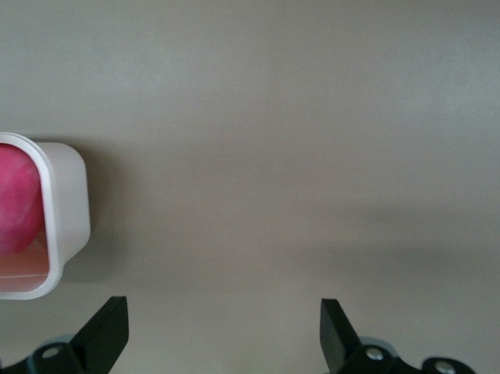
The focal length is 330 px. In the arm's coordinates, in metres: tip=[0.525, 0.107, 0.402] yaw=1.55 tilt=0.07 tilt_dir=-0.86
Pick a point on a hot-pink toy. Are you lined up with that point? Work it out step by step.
Hot-pink toy: at (7, 200)
Going straight down, the gripper lands at: (254, 184)
Gap right in the image: about -0.318 m
Gap up in the image: about 0.004 m
Image right, in the arm's axes = (cos(yaw), sin(yaw)) = (cos(1.55), sin(1.55)) = (0.021, 1.000)
Image up, in the arm's axes = (-sin(yaw), cos(yaw)) = (-1.000, 0.021)
Move = gap right * image right + gap up * image up = -0.318 * (0.021, 1.000) + 0.004 * (-1.000, 0.021) = (-0.011, -0.318) m
New position = tip + move = (0.525, 0.107) + (-0.011, -0.318) = (0.514, -0.211) m
Distance to move = sqrt((-0.011)^2 + (-0.318)^2) = 0.318 m
Lined up (within 0.02 m)? 0.318 >= 0.02, so no
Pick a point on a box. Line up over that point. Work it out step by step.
Box: at (64, 203)
Going straight down, the gripper lands at: (254, 184)
Gap right in the image: about -0.269 m
Gap up in the image: about -0.011 m
Image right, in the arm's axes = (cos(yaw), sin(yaw)) = (cos(1.55), sin(1.55)) = (0.021, 1.000)
Image up, in the arm's axes = (-sin(yaw), cos(yaw)) = (-1.000, 0.021)
Move = gap right * image right + gap up * image up = -0.269 * (0.021, 1.000) + (-0.011) * (-1.000, 0.021) = (0.005, -0.269) m
New position = tip + move = (0.525, 0.107) + (0.005, -0.269) = (0.530, -0.162) m
Distance to move = sqrt(0.005^2 + (-0.269)^2) = 0.269 m
Lined up to begin with (within 0.02 m)? 0.269 >= 0.02, so no
